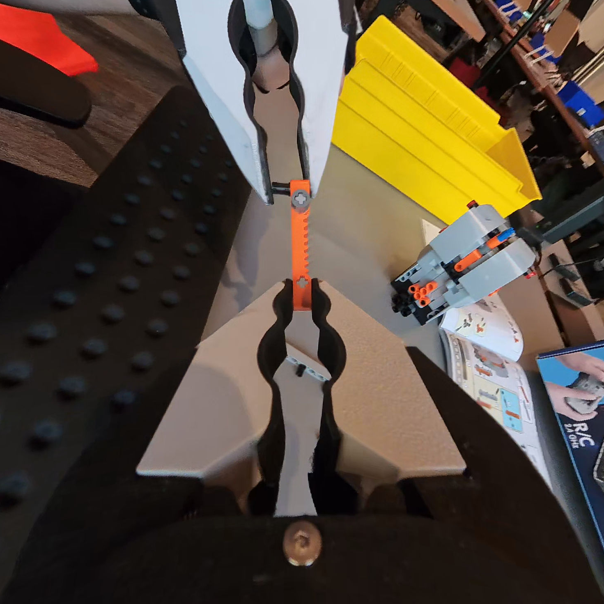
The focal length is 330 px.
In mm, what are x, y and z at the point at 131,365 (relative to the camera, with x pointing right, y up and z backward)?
(-89, -34, -174)

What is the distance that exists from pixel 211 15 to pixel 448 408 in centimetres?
16.9

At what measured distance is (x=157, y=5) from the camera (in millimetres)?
138

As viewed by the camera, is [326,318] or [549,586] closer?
[549,586]

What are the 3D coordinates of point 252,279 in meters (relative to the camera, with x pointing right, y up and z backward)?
(-0.039, 0.017, -0.269)

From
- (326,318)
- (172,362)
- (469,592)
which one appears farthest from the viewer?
(172,362)

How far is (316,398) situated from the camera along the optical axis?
241mm

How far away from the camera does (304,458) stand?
0.214 metres

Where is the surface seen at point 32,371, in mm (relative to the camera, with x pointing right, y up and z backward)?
(-124, -33, -154)

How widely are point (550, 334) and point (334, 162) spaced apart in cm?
39.5

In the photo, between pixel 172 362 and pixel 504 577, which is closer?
pixel 504 577

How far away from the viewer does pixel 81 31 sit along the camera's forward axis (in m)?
1.404

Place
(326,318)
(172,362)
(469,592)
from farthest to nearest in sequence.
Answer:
(172,362) > (326,318) > (469,592)

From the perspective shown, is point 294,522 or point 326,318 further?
point 326,318

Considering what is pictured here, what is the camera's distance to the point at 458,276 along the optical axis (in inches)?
11.31

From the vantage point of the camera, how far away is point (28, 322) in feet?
0.539

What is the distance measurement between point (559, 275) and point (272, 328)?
715 mm

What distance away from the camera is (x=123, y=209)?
0.728 feet

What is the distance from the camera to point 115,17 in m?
1.565

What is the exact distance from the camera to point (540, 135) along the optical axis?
275.4 centimetres

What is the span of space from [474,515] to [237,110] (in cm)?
15.4

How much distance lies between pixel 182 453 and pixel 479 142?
676mm

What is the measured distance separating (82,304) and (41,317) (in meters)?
0.019
